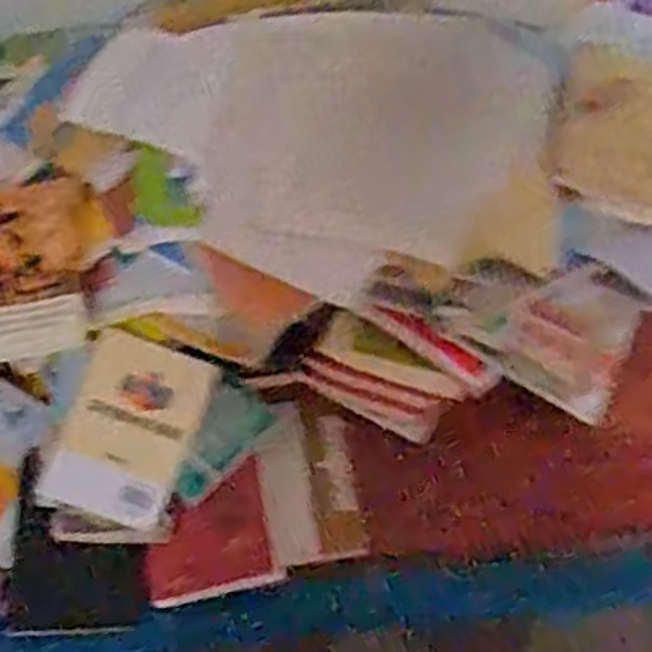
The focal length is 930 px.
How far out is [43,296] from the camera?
100.9 centimetres

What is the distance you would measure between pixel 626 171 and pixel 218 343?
0.490 m

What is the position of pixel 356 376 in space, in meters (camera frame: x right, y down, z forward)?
(0.033, 0.057, 1.031)

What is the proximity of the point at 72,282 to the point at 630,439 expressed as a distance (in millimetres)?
618

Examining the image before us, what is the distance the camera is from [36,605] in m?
1.008

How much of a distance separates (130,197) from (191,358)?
0.623 feet

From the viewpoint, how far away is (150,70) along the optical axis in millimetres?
1038

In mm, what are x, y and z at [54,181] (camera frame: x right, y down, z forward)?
(-310, -164, 1054)

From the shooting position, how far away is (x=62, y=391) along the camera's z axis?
103.8 cm

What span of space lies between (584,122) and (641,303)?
0.690 feet

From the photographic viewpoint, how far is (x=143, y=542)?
103.1cm

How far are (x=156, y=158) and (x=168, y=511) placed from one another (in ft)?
1.292

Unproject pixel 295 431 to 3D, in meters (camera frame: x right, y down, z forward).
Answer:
(-0.036, 0.122, 1.058)

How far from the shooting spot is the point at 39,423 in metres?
1.035

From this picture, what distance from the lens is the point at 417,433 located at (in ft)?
3.381

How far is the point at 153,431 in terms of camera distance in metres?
1.056

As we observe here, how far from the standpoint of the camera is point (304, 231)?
0.990m

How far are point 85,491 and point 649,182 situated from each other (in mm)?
720
